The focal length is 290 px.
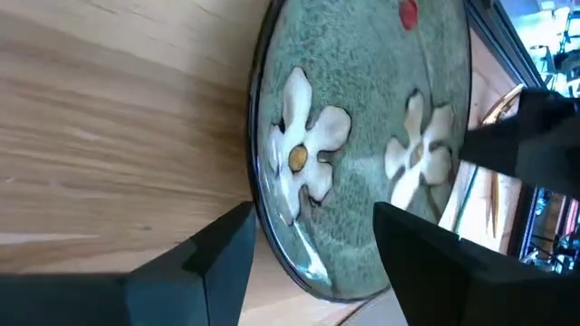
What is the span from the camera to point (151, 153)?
4.15 inches

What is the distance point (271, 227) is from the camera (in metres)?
0.127

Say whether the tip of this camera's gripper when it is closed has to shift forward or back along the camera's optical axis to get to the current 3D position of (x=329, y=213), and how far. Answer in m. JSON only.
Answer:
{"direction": "forward", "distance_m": 0.053}

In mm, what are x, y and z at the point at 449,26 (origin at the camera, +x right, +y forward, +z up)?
(109, 202, 97)

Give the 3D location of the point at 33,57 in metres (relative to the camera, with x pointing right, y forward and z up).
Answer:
(-0.072, 0.081, 0.030)

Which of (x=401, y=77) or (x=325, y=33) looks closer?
(x=325, y=33)

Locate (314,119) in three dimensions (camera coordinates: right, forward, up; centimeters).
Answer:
(1.1, 14.8, 2.3)

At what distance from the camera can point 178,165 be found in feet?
0.369

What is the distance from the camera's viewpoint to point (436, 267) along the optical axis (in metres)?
0.069

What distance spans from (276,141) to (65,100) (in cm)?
7.5

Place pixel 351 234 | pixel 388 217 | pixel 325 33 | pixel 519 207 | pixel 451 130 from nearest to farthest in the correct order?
pixel 388 217
pixel 325 33
pixel 351 234
pixel 451 130
pixel 519 207

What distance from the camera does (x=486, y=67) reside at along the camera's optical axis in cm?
32.0

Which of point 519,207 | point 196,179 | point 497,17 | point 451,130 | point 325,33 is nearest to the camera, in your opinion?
point 196,179

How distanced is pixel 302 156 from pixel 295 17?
6.3 centimetres

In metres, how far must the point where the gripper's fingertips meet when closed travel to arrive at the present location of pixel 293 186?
0.034

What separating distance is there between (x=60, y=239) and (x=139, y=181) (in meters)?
0.029

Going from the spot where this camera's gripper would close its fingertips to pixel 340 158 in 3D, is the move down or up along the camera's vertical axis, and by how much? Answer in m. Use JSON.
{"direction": "up", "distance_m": 0.023}

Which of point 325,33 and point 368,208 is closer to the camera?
point 325,33

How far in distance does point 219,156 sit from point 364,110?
93 millimetres

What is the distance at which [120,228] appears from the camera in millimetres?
103

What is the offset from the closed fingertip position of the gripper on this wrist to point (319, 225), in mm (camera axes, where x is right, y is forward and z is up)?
(4, 48, -13)

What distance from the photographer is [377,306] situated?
0.784ft

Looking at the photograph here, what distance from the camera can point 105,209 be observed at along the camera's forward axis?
9.8cm

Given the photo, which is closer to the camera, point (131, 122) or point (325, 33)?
point (131, 122)

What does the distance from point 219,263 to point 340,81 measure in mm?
121

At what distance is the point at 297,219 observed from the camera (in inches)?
5.70
